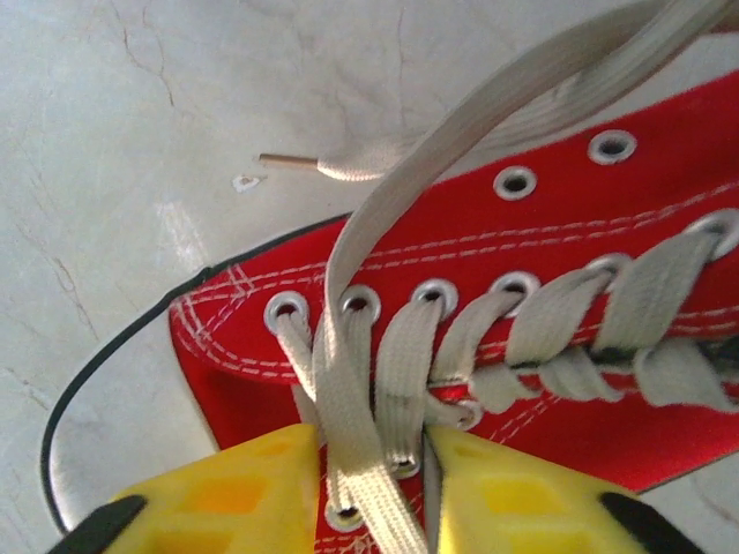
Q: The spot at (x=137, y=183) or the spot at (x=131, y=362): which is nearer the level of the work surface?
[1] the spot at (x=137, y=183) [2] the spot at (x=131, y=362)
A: 1
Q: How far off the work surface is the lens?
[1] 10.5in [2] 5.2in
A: 2
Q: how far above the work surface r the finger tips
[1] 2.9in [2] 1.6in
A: 2
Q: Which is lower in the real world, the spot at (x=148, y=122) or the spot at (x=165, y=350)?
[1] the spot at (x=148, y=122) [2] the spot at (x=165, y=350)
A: 1
